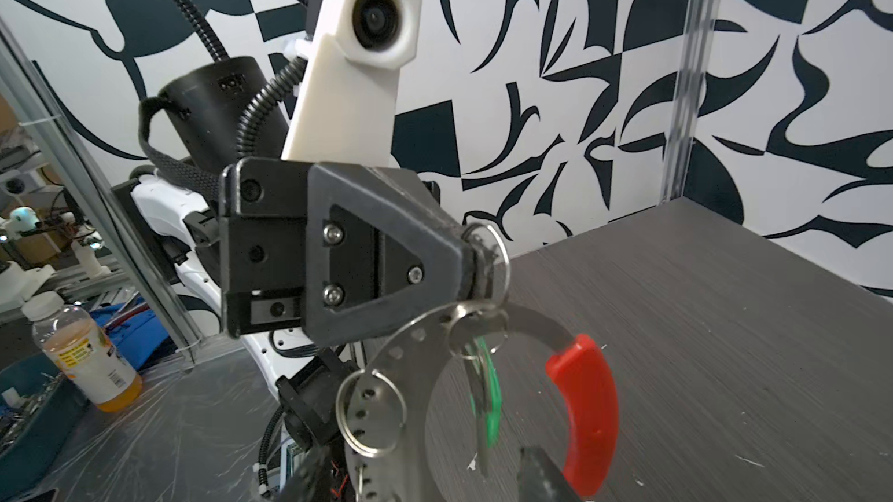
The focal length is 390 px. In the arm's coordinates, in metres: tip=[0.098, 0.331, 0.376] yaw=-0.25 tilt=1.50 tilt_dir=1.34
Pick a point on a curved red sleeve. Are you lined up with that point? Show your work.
Curved red sleeve: at (581, 358)
Where the gripper would land, going straight down: (431, 492)
Gap right in the picture ≈ 0.045 m
Gap up in the picture ≈ 0.022 m
Picture right, in the arm's axes = (cos(yaw), sin(yaw)) = (cos(-0.25), sin(-0.25)) = (0.969, -0.247)
Picture up, in the arm's axes = (-sin(yaw), cos(yaw)) = (0.247, 0.969)
Move = gap right * picture right + gap up * picture up = 0.045 * (0.969, -0.247) + 0.022 * (0.247, 0.969) = (0.049, 0.010) m
New position = tip + move = (0.098, 0.331) + (0.049, 0.010) = (0.147, 0.341) m
Length of the move = sqrt(0.049^2 + 0.010^2) = 0.050 m
Lined up (within 0.02 m)? 0.050 >= 0.02, so no
